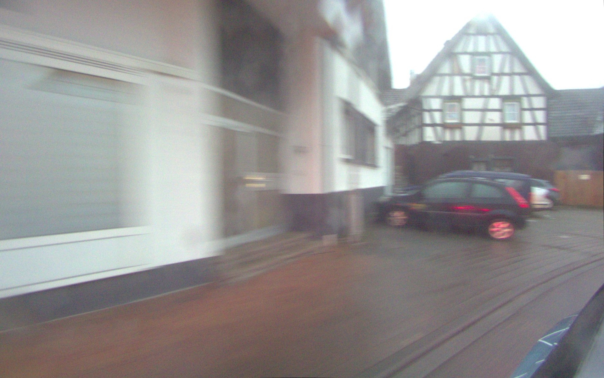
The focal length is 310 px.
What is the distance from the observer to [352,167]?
27.5 feet

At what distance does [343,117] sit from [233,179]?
4.31 m

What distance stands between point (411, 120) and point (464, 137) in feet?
10.8

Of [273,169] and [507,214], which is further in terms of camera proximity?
[507,214]

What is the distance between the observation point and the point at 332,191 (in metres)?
6.92

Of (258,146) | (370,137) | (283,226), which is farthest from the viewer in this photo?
(370,137)

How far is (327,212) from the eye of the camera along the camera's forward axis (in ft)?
21.5

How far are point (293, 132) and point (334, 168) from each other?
49.9 inches

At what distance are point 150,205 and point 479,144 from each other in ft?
58.9

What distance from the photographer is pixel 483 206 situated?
25.8 feet

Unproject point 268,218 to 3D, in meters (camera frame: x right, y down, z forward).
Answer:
(-0.60, 0.65, 6.30)

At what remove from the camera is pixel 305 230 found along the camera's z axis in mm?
6523

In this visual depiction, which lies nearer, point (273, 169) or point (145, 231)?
point (145, 231)

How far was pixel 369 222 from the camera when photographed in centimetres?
910

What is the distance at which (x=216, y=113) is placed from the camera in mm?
4642

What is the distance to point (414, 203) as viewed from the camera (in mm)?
8627

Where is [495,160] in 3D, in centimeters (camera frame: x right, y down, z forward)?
(1119, -134, 1766)

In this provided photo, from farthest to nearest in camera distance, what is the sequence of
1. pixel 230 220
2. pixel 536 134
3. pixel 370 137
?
1. pixel 536 134
2. pixel 370 137
3. pixel 230 220

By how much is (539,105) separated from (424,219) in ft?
46.0

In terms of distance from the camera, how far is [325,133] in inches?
262

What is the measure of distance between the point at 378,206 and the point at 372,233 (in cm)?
162

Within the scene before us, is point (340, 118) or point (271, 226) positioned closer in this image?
point (271, 226)

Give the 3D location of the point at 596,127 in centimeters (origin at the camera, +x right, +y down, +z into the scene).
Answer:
(2039, -383, 2130)
